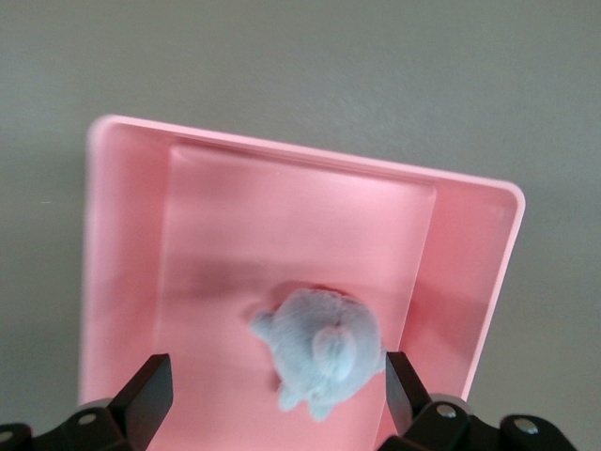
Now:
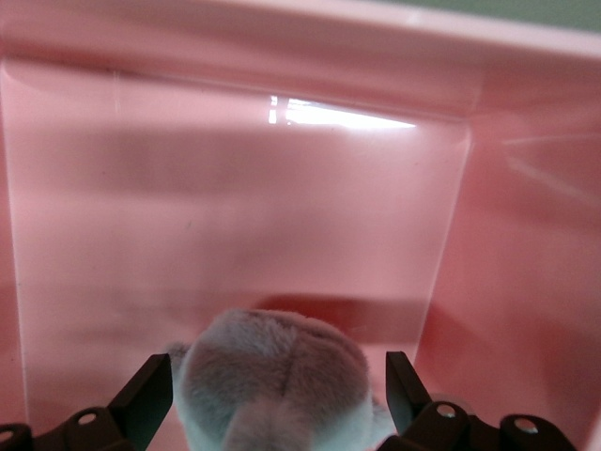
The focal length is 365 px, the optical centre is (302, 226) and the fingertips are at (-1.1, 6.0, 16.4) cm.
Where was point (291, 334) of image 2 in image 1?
[338, 301]
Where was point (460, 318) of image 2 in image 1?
[434, 286]
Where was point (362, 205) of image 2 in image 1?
[375, 229]
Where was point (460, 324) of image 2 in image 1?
[433, 290]
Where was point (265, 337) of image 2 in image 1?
[324, 302]
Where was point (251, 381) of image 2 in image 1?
[321, 321]
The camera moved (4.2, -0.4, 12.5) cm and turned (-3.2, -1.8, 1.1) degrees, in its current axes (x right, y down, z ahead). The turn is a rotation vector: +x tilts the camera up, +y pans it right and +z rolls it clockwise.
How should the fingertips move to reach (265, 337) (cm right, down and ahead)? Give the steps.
In image 1: (324, 302)
Lens distortion: small
Corrected for the turn = (324, 302) rotated by (3.2, 1.8, -1.1) degrees = (337, 281)
Parallax in x = 337 − 265 = 72 px
Pixels from centre = 337 − 302 = 35 px
Depth = (focal length × move right − pixels from centre × move ahead) / parallax = (365 × 4.2 − 35 × 12.5) / 72 = (1533 − 437.5) / 72 = 1095.5 / 72 = 15.2 cm
Right of the camera = (x − centre x) × depth / focal length = (265 − 302) × 15.2 / 365 = -1.5 cm
Down from the camera = (y − centre y) × depth / focal length = (337 − 226) × 15.2 / 365 = 4.6 cm
From the fingertips = (right, down, depth) − fingertips = (-1.5, 4.6, 15.2) − (-1.1, 6.0, 16.4) = (-0.4, -1.4, -1.2) cm
Between the fingers? maybe
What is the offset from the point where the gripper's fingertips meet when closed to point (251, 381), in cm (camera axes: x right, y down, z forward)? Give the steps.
In image 1: (321, 321)
Lens distortion: small
Corrected for the turn = (321, 321) rotated by (3.2, 1.8, -1.1) degrees = (334, 299)
Parallax in x = 334 − 251 = 83 px
Pixels from centre = 334 − 302 = 32 px
Depth = (focal length × move right − pixels from centre × move ahead) / parallax = (365 × 4.2 − 32 × 12.5) / 83 = (1533 − 400) / 83 = 1133 / 83 = 13.7 cm
Right of the camera = (x − centre x) × depth / focal length = (251 − 302) × 13.7 / 365 = -1.9 cm
Down from the camera = (y − centre y) × depth / focal length = (381 − 226) × 13.7 / 365 = 5.8 cm
From the fingertips = (right, down, depth) − fingertips = (-1.9, 5.8, 13.7) − (-1.1, 6.0, 16.4) = (-0.8, -0.2, -2.7) cm
Between the fingers? maybe
